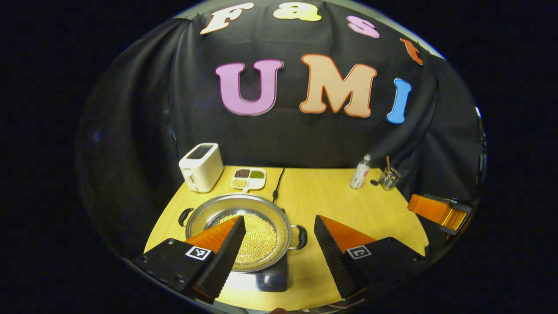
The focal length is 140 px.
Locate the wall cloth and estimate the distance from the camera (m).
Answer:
(305, 139), 0.634 m

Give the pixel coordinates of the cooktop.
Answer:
(268,279)

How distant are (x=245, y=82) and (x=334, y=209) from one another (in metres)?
0.692

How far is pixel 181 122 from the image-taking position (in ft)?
1.972

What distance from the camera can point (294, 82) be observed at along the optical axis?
48.4cm

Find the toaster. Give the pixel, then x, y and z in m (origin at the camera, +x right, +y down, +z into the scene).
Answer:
(201, 167), at (-0.290, 0.032, 0.464)

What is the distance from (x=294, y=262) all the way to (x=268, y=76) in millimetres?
740

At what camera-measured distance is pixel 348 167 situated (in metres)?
0.714

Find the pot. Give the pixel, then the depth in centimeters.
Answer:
(205, 216), 34.5 centimeters

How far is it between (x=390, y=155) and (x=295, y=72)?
734 millimetres

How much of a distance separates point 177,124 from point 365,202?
1.056 metres

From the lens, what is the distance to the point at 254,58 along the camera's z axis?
1.396ft

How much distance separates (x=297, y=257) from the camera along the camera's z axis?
11.97 inches

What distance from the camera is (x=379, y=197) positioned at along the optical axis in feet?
1.728

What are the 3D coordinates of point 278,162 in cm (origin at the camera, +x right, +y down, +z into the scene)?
(-0.4, 1.6, 71.6)

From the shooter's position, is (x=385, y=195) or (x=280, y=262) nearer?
(x=280, y=262)

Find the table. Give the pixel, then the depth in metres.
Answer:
[331, 192], 0.579 metres

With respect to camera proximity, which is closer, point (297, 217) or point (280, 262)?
point (280, 262)

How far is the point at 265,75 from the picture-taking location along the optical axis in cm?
47.1

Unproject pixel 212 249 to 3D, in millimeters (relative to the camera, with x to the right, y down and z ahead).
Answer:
(-49, 75, 74)

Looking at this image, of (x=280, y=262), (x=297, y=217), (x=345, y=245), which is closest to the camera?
(x=345, y=245)

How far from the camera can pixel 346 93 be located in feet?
1.587
